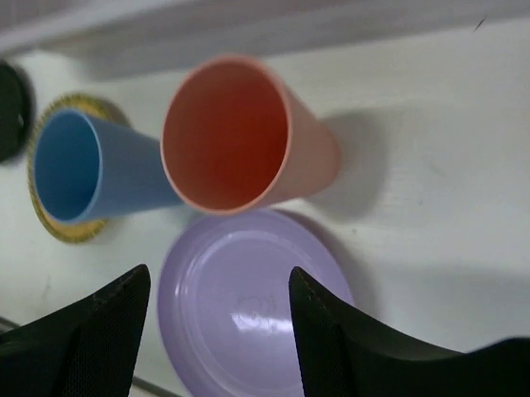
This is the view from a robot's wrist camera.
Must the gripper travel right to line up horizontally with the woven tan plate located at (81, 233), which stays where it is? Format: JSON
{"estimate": false}

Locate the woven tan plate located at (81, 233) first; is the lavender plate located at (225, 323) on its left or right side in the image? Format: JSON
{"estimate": "right"}

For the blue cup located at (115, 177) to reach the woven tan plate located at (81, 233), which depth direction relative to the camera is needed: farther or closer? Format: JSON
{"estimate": "farther"}

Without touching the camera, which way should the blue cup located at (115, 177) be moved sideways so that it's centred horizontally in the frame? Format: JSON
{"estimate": "right"}

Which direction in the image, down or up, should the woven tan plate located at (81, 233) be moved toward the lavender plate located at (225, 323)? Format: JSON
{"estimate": "down"}

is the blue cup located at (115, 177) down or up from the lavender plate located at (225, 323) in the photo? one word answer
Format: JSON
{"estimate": "up"}

